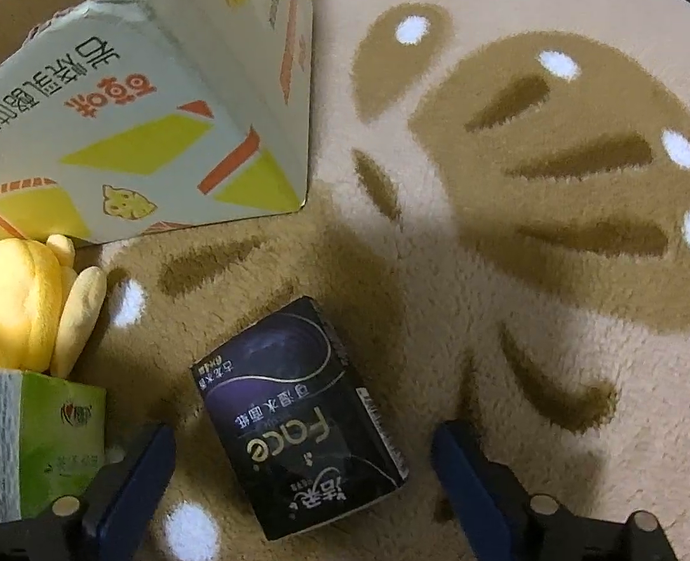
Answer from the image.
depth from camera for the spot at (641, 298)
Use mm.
113mm
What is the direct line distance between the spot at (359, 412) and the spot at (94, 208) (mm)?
124mm
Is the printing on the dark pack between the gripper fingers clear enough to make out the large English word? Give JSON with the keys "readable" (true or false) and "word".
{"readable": true, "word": "Face"}
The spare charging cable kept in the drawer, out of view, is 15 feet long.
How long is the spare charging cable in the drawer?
15 feet
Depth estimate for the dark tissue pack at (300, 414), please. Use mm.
105mm
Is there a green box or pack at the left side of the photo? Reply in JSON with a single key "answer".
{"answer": "yes"}
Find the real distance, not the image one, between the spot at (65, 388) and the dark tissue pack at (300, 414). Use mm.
91mm
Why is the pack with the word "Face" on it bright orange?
It isn't orange; the pack marked "Face" is black and dark purple.
